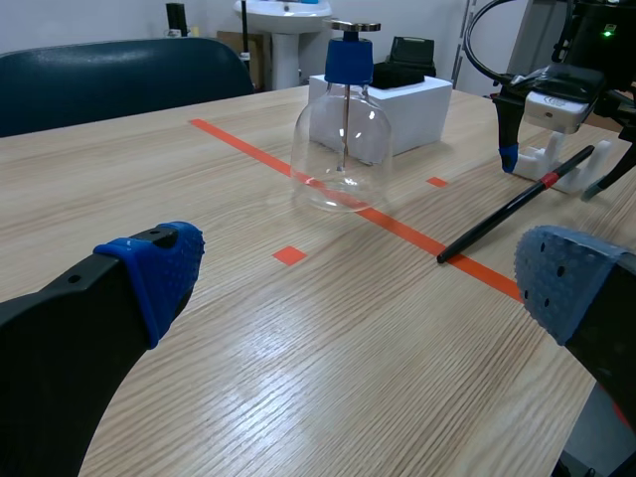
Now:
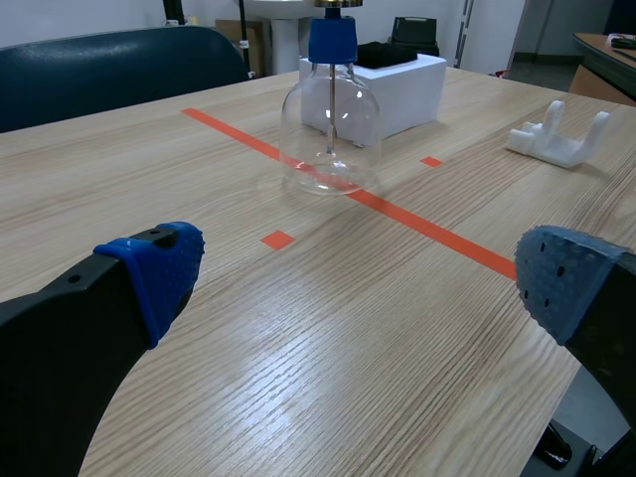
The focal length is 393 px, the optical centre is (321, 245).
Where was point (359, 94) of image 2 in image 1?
[371, 115]
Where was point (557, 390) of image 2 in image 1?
[571, 414]
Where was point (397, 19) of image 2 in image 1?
[395, 38]
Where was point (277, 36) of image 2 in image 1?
[278, 49]
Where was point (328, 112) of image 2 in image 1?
[341, 131]
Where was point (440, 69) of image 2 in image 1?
[447, 91]
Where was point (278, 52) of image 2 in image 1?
[278, 65]
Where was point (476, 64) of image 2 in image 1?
[471, 85]
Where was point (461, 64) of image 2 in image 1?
[457, 85]
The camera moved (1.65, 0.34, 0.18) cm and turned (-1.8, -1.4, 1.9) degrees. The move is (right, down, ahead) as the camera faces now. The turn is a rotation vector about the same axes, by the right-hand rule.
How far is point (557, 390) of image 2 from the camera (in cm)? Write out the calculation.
Match in image 1: (571, 414)
Lens distortion: small
Corrected for the turn = (571, 414) rotated by (1.8, 1.4, -1.9) degrees = (587, 394)
Disparity in x = 587 − 557 = 30 px
Pixels from centre = 587 − 321 = 266 px
Depth = (focal length × move right − pixels from centre × move ahead) / disparity = (393 × 1.65 − 266 × 0.18) / 30 = (648.45 − 47.88) / 30 = 600.57 / 30 = 20.0 cm
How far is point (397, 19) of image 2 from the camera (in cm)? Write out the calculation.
Match in image 1: (395, 38)
Lens distortion: small
Corrected for the turn = (395, 38) rotated by (1.8, 1.4, -1.9) degrees = (399, 18)
Disparity in x = 399 − 397 = 2 px, too small to triangulate
Depth by eye ≈ 228.0 cm
